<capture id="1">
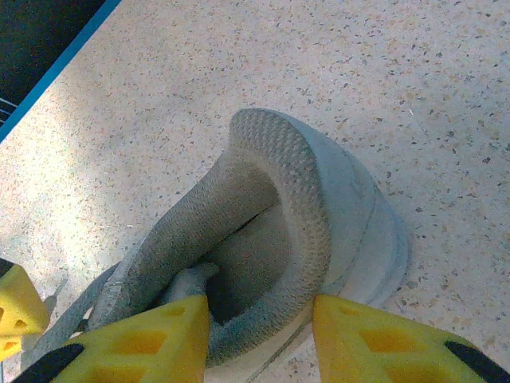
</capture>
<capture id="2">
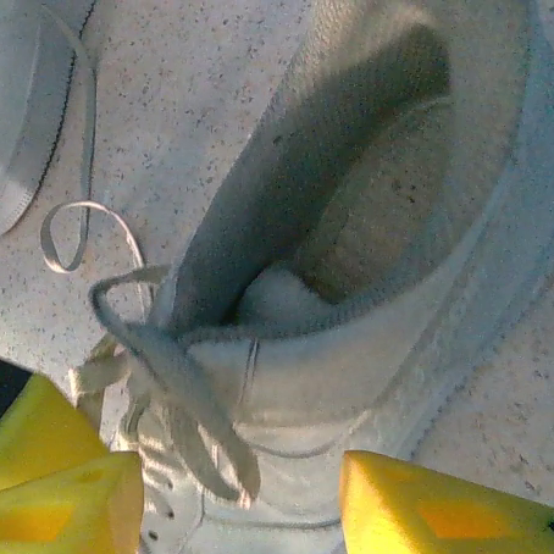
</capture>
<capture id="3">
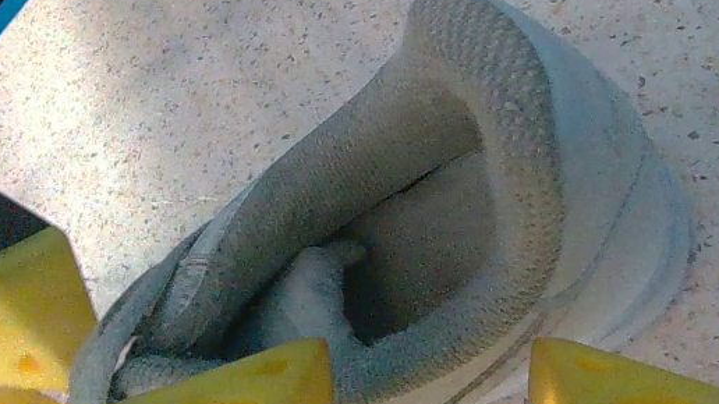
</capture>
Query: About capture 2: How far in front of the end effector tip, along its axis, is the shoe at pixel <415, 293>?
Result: 2.5 cm forward.
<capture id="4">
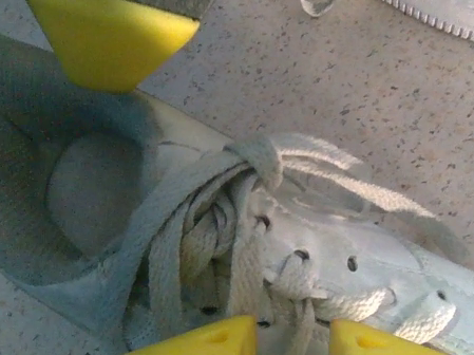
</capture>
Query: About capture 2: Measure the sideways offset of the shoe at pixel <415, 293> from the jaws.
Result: My estimate is 3.8 cm to the right.
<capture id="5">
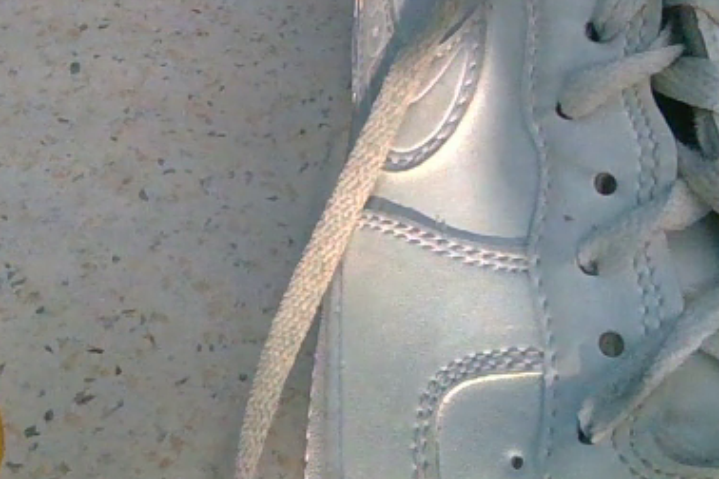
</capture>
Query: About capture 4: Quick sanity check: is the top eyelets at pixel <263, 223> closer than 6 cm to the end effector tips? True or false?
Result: true
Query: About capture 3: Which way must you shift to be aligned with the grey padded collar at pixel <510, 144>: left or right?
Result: The grey padded collar at pixel <510, 144>? right.
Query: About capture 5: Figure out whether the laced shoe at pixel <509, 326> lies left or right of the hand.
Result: Hmm, right.
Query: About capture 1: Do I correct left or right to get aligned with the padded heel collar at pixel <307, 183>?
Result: Looks like right.
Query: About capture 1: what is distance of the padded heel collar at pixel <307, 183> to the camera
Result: 8.0 cm or so.
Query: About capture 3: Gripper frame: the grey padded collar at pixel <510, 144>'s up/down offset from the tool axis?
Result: Roughly 4.0 cm up.
